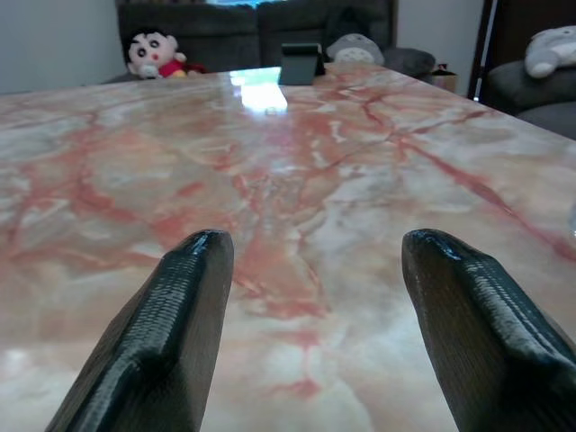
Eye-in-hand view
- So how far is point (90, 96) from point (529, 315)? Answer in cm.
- 79.3 centimetres
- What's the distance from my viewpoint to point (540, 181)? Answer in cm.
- 27.9 centimetres
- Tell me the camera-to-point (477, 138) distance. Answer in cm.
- 36.8 centimetres
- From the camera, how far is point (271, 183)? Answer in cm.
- 30.2 centimetres
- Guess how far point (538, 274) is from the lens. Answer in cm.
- 19.0 centimetres
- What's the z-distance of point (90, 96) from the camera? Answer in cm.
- 68.8 centimetres
